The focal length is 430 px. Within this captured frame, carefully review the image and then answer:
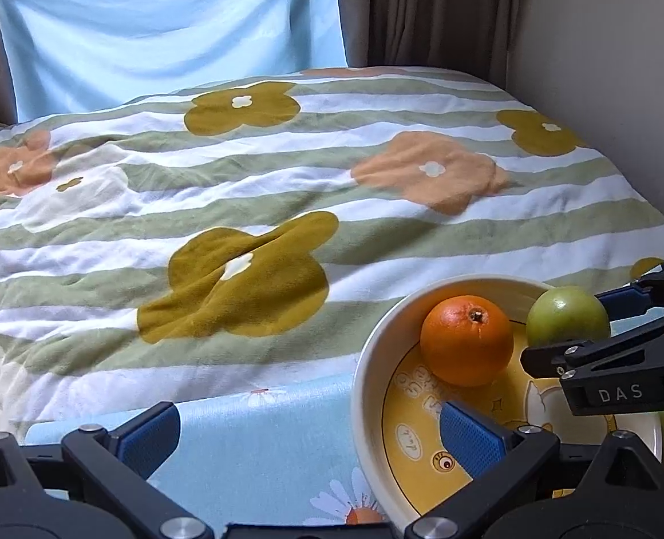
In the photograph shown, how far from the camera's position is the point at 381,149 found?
818mm

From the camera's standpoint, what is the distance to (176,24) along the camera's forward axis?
3.747ft

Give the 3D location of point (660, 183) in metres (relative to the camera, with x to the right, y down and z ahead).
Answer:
(0.806, -0.232, 0.802)

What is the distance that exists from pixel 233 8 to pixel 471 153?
3.024 ft

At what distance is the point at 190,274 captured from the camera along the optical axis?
0.59 m

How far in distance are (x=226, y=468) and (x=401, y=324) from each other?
0.448ft

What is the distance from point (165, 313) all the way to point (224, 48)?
3.514ft

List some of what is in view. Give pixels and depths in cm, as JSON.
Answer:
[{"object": "cream bowl", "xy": [368, 371], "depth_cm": 23.1}, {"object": "daisy cloth", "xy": [257, 427], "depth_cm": 24.0}, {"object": "orange", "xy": [465, 340], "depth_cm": 23.2}, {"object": "flowered striped quilt", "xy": [202, 210], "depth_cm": 69.2}]

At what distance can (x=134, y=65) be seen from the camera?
1181 mm

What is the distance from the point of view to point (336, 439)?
23.6 centimetres

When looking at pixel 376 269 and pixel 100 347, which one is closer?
pixel 100 347

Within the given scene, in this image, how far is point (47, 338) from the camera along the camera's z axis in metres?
0.50

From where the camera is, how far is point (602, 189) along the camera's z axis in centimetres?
70.5

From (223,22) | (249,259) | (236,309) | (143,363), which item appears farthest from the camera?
(223,22)

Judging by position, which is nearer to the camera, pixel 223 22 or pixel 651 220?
pixel 651 220

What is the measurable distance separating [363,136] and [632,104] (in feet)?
2.34

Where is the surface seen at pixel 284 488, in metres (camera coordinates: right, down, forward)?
(-0.026, 0.121, 0.213)

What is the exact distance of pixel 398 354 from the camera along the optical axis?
10.17 inches
